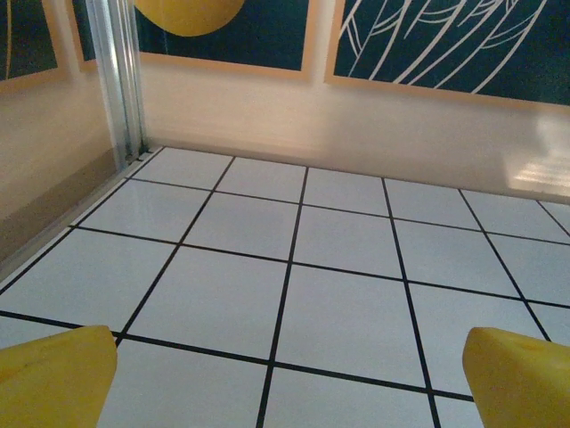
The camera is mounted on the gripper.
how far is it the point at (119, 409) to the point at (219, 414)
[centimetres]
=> I'd say 5.4 centimetres.
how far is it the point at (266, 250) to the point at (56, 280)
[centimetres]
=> I'd say 16.8 centimetres.
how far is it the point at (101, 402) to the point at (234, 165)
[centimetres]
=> I'd say 38.7 centimetres.
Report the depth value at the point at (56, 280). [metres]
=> About 0.266 metres from the camera.
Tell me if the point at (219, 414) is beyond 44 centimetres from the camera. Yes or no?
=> no
